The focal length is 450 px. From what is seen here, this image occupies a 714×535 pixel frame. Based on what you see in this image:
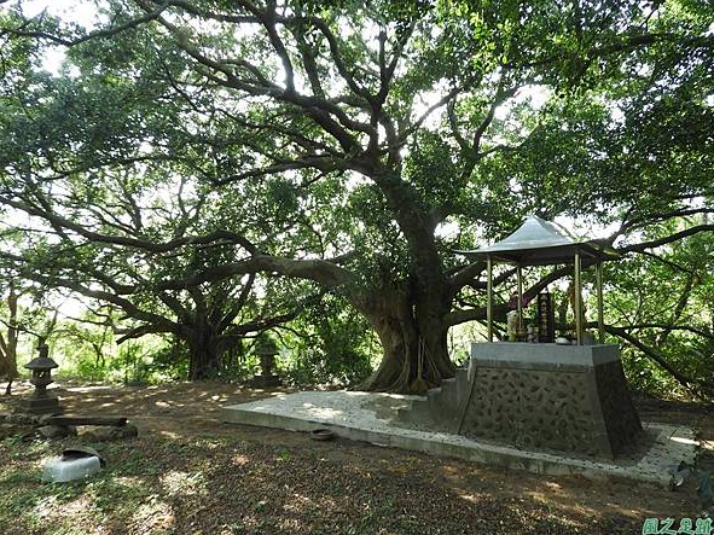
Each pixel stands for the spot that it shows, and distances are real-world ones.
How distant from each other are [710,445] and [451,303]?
16.3ft

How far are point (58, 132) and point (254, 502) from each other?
5489 millimetres

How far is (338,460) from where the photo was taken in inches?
186

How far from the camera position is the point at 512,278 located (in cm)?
1029

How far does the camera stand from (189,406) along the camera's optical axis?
26.9ft

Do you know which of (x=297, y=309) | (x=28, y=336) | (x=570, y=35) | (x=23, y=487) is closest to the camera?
(x=23, y=487)

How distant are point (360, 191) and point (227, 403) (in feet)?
15.8

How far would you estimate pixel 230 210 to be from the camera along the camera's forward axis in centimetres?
946

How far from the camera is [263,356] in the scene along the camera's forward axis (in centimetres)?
1049

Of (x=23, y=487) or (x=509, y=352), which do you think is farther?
(x=509, y=352)

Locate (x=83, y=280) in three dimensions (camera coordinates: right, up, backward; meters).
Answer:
(-5.83, -0.29, -9.67)

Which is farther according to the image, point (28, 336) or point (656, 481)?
point (28, 336)

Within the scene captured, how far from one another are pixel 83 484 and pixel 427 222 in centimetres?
642

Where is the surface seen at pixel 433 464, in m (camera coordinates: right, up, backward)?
(0.80, -2.08, -4.78)

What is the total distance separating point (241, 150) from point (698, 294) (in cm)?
975

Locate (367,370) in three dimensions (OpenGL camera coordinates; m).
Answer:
(0.27, -2.56, -11.32)

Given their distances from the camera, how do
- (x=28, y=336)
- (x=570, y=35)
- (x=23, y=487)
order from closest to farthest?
(x=23, y=487) → (x=570, y=35) → (x=28, y=336)

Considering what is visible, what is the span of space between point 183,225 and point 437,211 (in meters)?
5.16

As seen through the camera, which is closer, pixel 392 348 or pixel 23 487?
pixel 23 487

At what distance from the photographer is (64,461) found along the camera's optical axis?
4268mm

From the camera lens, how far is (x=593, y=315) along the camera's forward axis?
38.3 ft

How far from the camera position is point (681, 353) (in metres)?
8.89

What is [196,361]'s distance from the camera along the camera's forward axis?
502 inches
